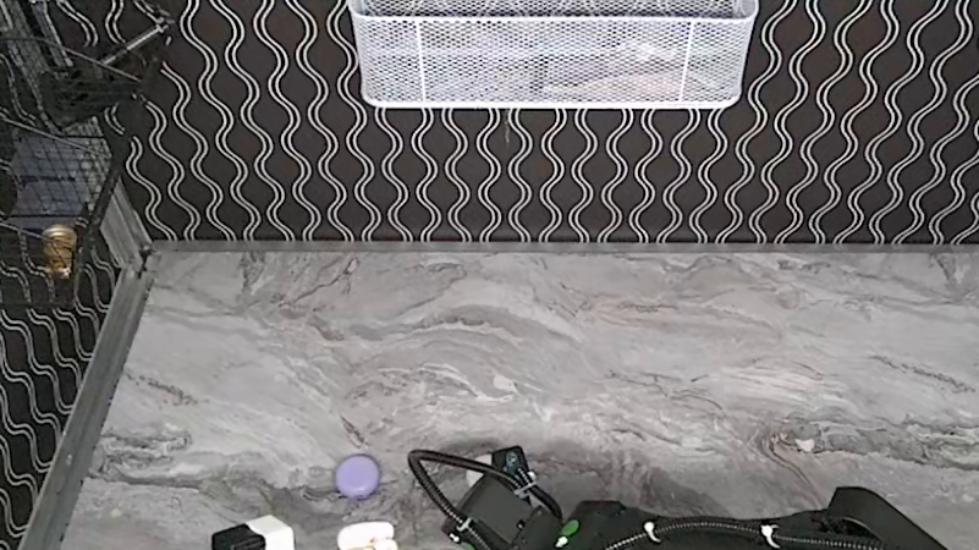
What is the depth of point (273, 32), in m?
1.03
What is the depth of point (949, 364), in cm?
111.6
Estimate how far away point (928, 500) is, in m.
0.99
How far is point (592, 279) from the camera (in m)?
1.19
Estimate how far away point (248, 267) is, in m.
1.22
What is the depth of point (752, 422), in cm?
105.7
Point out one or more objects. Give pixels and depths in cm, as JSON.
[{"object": "purple earbud charging case", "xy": [358, 477], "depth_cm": 100.4}, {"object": "white wire mesh basket", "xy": [449, 31], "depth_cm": 103.8}, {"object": "brass fitting in basket", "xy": [56, 238], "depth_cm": 83.2}]
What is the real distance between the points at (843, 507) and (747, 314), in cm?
64.2
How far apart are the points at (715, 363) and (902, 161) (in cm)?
35.6
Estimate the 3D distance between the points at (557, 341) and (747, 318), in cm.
24.6
